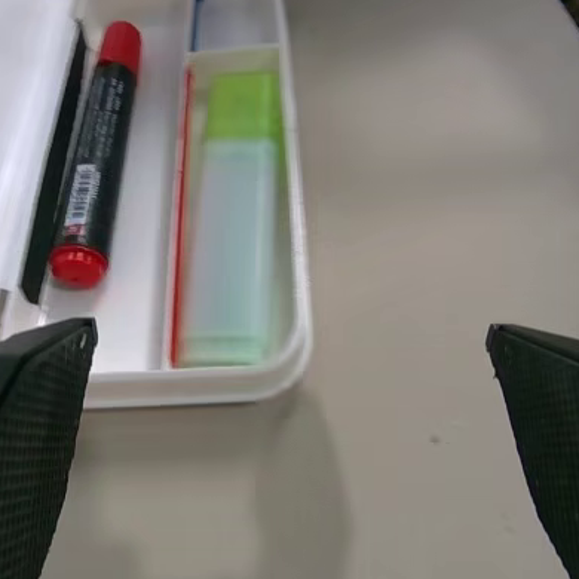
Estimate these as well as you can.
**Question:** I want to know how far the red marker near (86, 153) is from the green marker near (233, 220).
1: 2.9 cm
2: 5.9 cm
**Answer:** 2

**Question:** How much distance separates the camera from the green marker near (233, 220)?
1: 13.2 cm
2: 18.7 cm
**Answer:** 2

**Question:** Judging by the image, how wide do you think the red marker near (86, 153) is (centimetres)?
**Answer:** 1.6 cm.

